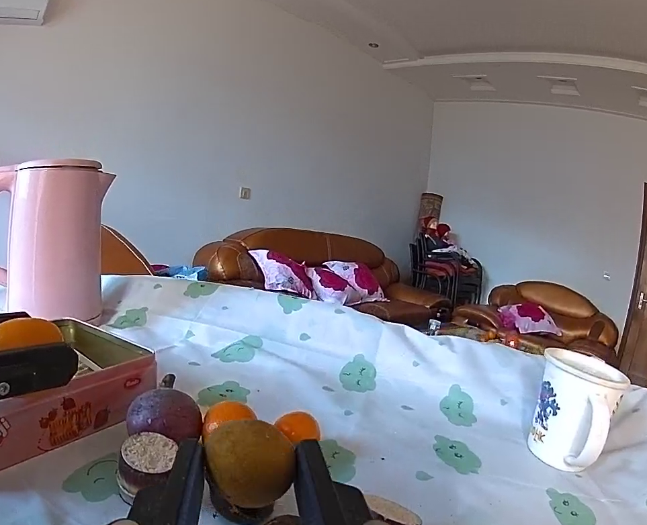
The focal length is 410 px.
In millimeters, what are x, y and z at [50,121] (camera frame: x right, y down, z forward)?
(-1602, -969, 2046)

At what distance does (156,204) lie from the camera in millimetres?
2646

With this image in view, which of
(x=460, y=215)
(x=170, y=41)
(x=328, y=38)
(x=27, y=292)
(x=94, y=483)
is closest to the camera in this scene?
(x=94, y=483)

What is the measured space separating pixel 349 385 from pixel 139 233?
250.5cm

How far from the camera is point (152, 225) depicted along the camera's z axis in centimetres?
263.9

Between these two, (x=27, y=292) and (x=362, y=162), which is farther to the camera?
(x=362, y=162)

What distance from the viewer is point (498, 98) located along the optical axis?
4.18 metres

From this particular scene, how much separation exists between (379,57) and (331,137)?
1.20m

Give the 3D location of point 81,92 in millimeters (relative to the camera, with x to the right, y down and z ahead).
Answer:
(-1447, -1173, 2160)

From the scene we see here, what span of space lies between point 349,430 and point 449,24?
3751 millimetres

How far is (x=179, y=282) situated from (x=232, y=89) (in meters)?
2.78

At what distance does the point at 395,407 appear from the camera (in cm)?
39.7

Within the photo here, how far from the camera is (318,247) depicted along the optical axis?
3.36 meters

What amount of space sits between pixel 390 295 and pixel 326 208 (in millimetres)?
964

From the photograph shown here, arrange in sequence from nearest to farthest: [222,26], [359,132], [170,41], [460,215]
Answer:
[170,41] < [222,26] < [359,132] < [460,215]

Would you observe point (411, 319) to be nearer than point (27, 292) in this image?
No

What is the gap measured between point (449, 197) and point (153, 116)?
3.37 metres

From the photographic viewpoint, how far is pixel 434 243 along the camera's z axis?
425.7 centimetres

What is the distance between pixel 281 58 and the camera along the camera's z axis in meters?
3.23

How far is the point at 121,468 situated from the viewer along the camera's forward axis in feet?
0.61

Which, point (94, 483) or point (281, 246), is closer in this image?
point (94, 483)

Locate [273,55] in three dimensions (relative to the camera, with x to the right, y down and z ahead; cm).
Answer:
(-33.2, -176.9, 316.5)

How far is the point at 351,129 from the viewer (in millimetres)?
3894
